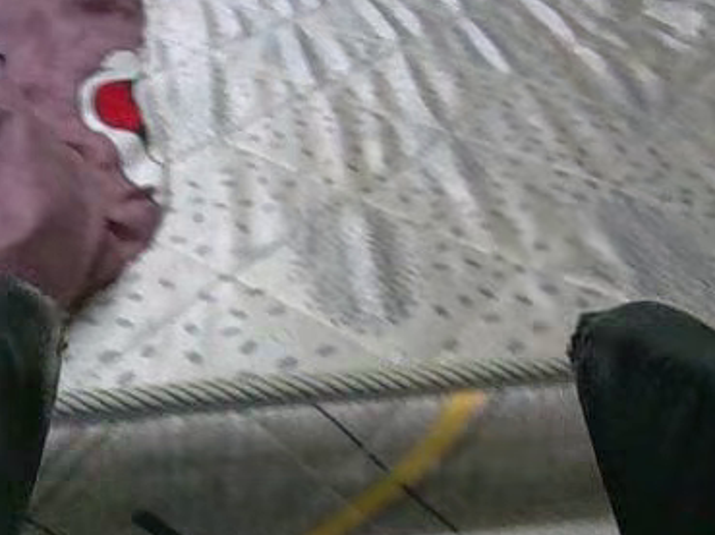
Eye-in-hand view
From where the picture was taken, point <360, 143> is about 474 mm away.
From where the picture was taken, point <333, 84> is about 539 mm away.
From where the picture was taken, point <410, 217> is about 415 mm away.
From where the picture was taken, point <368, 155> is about 465 mm away.
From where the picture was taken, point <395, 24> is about 641 mm away.
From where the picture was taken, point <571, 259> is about 397 mm away.
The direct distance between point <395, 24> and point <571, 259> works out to 319 mm.
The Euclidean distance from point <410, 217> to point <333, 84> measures 165 mm.
